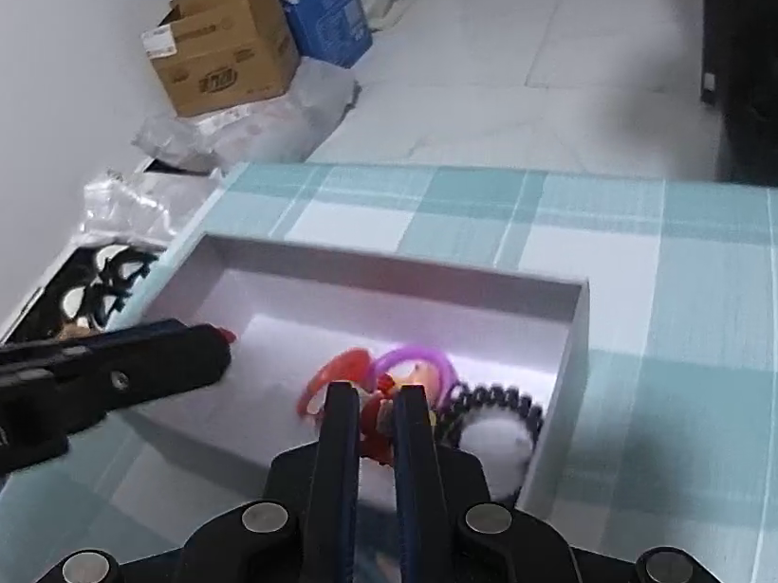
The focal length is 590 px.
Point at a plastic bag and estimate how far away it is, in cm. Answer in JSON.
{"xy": [286, 128], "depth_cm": 112.6}
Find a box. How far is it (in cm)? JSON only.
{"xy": [222, 46], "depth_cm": 108.5}
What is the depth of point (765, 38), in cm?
35.0
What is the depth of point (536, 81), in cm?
118.8
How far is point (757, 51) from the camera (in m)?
0.37
